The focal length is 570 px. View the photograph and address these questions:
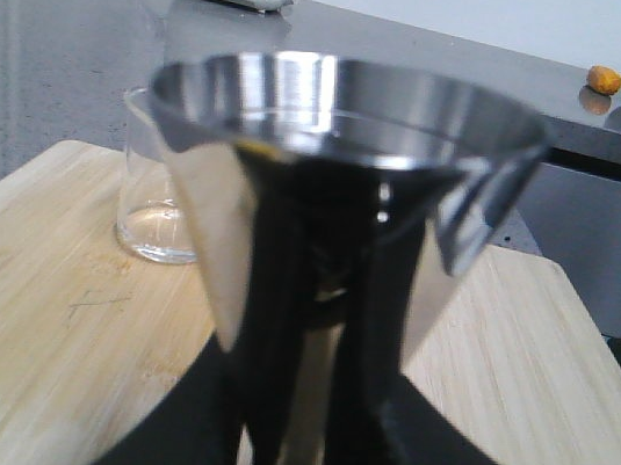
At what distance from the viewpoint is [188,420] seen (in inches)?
2.91

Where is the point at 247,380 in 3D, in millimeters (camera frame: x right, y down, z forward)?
(-9, 20, 80)

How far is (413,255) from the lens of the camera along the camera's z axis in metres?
0.07

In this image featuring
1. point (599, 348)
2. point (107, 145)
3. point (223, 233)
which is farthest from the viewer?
point (107, 145)

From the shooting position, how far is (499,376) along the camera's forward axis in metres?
0.22

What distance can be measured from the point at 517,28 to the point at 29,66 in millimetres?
1107

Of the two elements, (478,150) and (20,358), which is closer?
(478,150)

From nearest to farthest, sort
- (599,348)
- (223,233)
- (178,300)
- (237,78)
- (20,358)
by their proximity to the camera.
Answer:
1. (223,233)
2. (237,78)
3. (20,358)
4. (178,300)
5. (599,348)

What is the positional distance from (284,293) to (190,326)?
144 mm

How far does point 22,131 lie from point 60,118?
0.04 metres

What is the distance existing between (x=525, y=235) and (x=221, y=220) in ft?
1.18

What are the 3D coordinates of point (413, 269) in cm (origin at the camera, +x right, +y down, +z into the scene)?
(1.3, 0.5, 7.5)

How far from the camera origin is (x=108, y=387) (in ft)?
0.57

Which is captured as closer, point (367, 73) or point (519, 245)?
point (367, 73)

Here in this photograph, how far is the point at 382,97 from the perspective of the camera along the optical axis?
0.448 ft

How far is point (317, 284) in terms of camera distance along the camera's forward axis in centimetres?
6.7

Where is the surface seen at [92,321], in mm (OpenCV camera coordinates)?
(-74, 30, 194)

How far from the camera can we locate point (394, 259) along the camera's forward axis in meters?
0.07

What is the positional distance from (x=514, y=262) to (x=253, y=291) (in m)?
0.26

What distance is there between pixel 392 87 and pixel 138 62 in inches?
17.98

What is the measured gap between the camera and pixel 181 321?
0.673ft

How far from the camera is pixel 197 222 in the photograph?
0.07m

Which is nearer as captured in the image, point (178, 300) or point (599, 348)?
point (178, 300)
